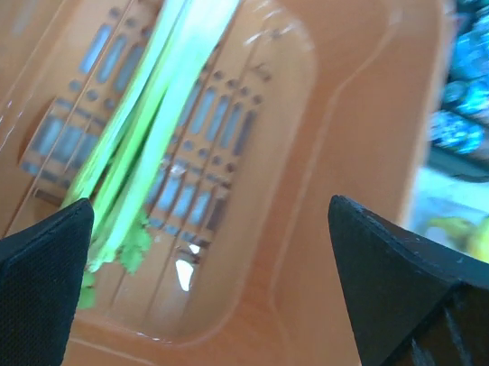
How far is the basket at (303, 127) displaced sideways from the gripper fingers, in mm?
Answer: right: 93
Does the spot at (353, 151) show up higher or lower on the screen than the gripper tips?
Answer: higher
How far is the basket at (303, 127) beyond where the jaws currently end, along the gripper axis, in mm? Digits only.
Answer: 202
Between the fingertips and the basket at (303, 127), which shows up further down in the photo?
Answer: the fingertips
